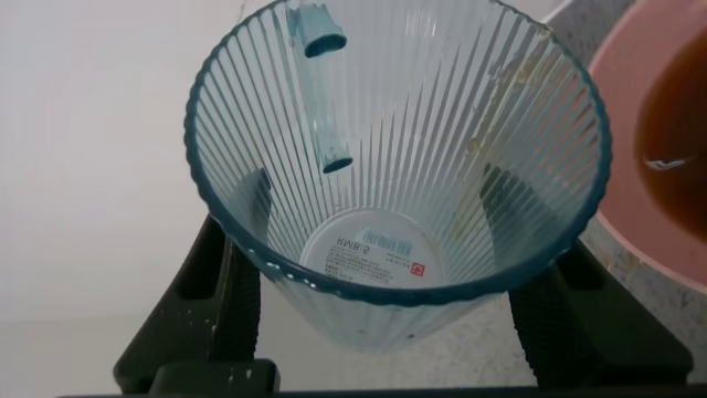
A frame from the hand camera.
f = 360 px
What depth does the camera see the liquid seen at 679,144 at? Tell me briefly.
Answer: Looks like 7.2 in.
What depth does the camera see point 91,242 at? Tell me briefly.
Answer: Looks like 18.8 in.
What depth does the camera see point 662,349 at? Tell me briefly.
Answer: Looks like 2.5 in.
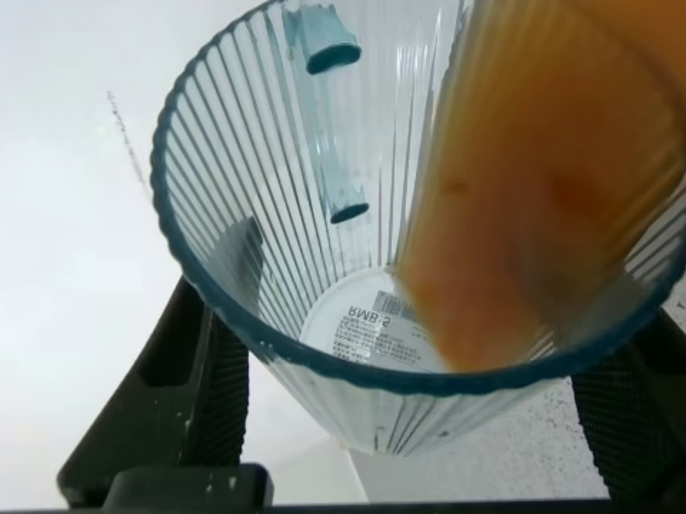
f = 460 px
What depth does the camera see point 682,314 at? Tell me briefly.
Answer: Looks like 8.4 in.
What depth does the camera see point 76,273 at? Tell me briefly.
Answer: Looks like 14.2 in.
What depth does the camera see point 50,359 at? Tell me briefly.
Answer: Looks like 16.8 in.
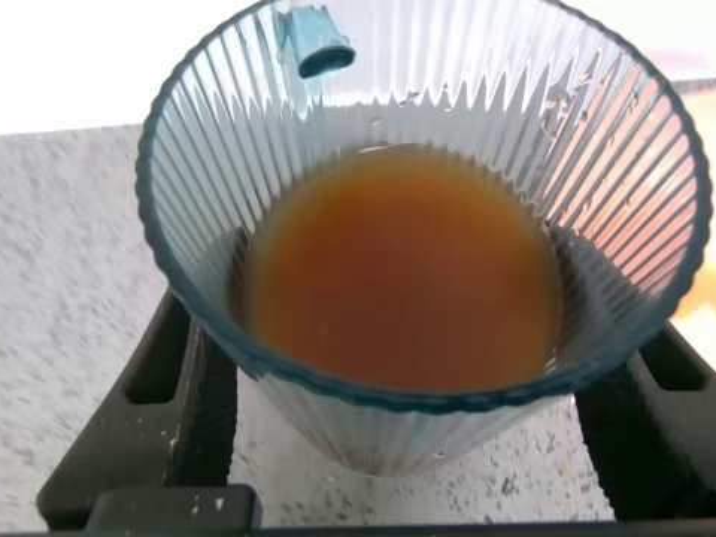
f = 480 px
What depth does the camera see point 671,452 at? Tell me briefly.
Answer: Looks like 2.7 in.
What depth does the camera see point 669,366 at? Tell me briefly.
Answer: Looks like 3.3 in.
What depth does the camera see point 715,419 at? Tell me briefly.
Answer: Looks like 2.8 in.
